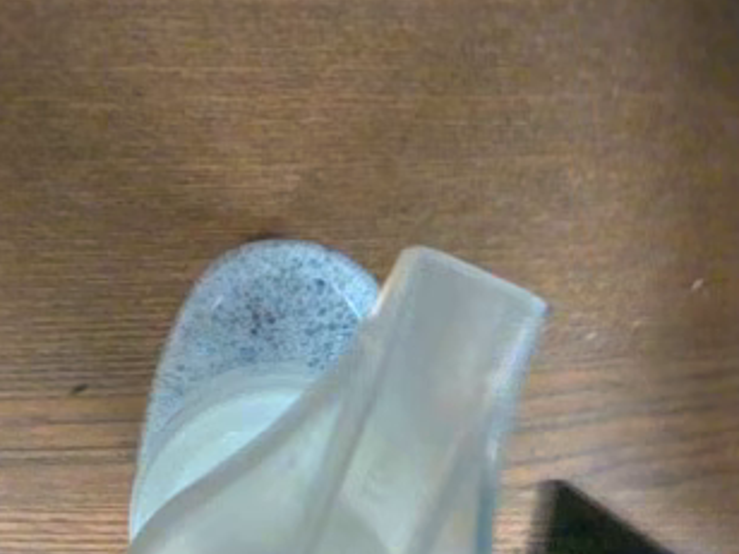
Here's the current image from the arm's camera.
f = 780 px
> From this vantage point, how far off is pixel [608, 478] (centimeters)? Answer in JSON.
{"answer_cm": 24.4}
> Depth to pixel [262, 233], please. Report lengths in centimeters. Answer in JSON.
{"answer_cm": 23.1}
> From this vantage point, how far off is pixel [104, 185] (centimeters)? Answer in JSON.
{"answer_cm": 22.5}
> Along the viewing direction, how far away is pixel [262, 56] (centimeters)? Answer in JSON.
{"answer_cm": 23.2}
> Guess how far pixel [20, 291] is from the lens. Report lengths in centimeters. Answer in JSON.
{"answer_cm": 22.1}
